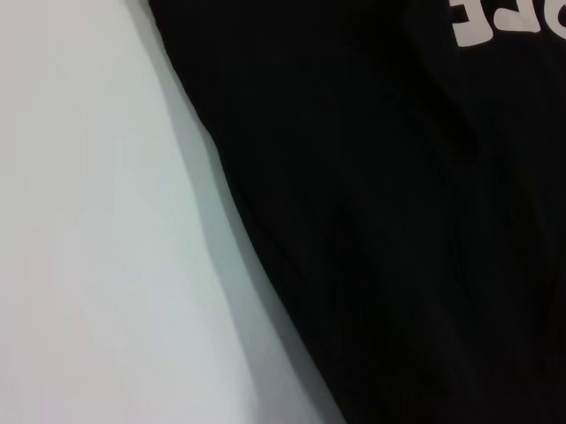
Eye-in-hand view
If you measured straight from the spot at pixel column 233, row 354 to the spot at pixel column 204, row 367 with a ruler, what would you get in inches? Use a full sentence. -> Between the spot at pixel column 233, row 354 and the spot at pixel column 204, row 367, the distance is 0.4 inches.
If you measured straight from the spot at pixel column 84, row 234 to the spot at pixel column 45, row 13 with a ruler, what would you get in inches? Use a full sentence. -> Between the spot at pixel column 84, row 234 and the spot at pixel column 45, row 13, the distance is 3.2 inches.
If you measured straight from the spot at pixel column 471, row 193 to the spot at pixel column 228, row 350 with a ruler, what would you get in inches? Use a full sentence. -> Between the spot at pixel column 471, row 193 and the spot at pixel column 228, row 350, the distance is 5.2 inches.
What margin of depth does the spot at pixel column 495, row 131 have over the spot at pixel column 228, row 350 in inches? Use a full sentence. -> Depth-wise, the spot at pixel column 495, row 131 exceeds the spot at pixel column 228, row 350 by 2.8 inches.
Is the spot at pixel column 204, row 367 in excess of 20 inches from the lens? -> No
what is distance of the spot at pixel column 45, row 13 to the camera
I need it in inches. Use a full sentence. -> From the lens, the spot at pixel column 45, row 13 is about 7.6 inches away.
